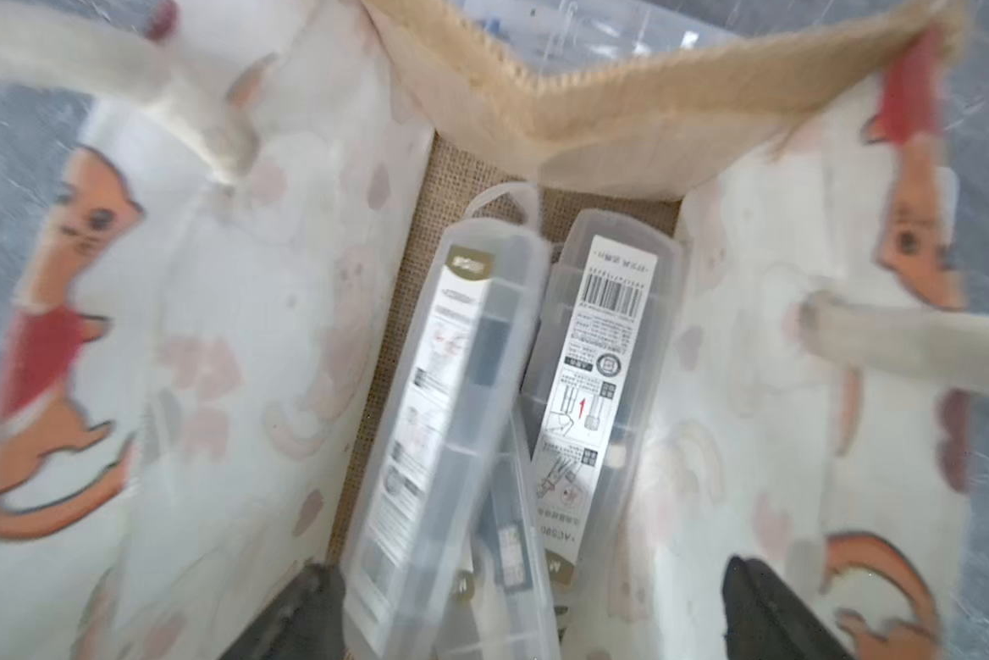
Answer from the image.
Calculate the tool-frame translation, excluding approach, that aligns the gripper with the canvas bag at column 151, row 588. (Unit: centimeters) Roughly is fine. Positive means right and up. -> [-9, -3]
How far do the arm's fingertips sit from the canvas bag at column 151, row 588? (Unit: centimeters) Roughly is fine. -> 10
